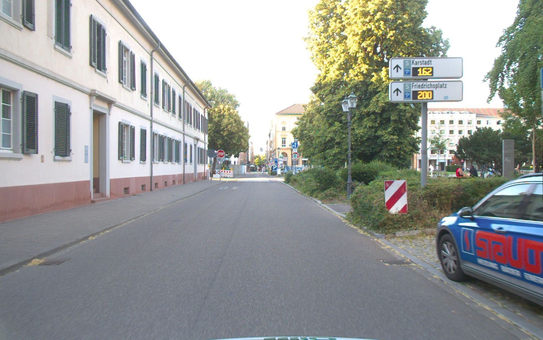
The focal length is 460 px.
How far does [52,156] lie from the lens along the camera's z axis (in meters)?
14.0

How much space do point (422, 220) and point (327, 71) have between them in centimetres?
3617

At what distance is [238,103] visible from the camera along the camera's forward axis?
75.3 meters

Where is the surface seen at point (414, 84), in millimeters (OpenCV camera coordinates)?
(3485, -1986, 11499)

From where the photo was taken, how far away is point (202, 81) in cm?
7189

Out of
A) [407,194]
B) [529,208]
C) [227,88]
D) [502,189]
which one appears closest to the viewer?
[529,208]

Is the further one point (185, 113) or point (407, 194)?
point (185, 113)

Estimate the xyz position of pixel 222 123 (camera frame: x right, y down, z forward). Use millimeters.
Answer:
(-8028, -6259, 68664)

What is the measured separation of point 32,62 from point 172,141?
19.9m

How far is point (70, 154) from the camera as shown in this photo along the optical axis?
50.3 ft

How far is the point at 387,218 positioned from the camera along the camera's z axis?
10.4 m

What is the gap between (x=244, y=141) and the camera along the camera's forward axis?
7004 cm

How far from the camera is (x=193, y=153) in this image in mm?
43443

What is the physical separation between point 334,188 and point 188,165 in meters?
21.8

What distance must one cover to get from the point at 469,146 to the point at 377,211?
39.6 metres

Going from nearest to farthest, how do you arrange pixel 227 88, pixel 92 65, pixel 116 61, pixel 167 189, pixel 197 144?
pixel 92 65, pixel 116 61, pixel 167 189, pixel 197 144, pixel 227 88

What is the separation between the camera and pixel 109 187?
19279 mm

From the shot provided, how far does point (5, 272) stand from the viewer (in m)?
6.85

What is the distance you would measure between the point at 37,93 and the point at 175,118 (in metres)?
21.2

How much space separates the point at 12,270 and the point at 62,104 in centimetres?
862

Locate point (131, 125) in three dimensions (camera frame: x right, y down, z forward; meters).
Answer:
(-7.13, -1.96, 22.49)

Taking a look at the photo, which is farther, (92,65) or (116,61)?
(116,61)

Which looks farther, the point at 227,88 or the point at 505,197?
the point at 227,88
